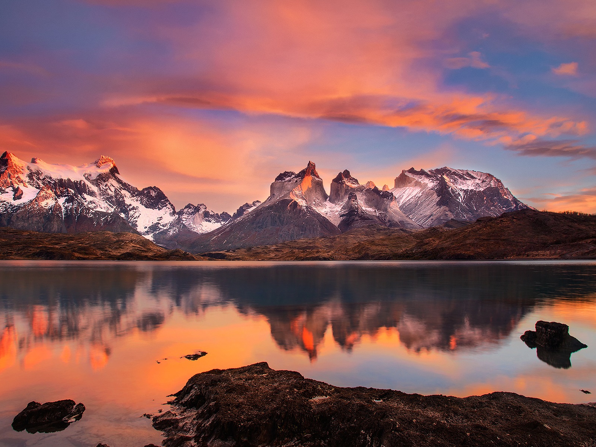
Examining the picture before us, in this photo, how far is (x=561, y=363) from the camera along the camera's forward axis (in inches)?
1034

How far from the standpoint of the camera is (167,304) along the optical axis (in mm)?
58399

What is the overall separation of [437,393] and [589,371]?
40.7 feet

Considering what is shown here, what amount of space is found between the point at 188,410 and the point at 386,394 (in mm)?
9265

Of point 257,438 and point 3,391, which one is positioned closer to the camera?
point 257,438

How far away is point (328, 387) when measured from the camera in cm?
1813

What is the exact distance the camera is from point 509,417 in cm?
1518

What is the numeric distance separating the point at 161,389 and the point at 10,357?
1491cm

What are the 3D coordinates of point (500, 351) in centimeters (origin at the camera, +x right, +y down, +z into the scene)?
(1565, 996, 2918)

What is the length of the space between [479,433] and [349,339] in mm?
19474

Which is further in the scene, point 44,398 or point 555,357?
point 555,357

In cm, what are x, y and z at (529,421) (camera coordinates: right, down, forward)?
(865, 744, 1413)

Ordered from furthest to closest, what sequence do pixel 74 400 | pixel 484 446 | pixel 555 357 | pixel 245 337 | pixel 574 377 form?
pixel 245 337
pixel 555 357
pixel 574 377
pixel 74 400
pixel 484 446

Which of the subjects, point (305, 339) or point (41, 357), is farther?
point (305, 339)

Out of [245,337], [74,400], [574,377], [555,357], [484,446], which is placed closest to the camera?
[484,446]

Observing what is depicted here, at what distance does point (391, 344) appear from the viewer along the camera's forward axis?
30.8 metres

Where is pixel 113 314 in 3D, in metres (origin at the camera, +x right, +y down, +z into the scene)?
(-24.05, 11.90, 47.01)

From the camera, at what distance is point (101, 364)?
24.8 m

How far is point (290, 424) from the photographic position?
1421 cm

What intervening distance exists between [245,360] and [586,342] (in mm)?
29545

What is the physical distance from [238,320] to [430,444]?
111 feet

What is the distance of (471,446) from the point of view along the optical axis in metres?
12.5

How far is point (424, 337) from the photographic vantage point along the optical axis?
33675 millimetres
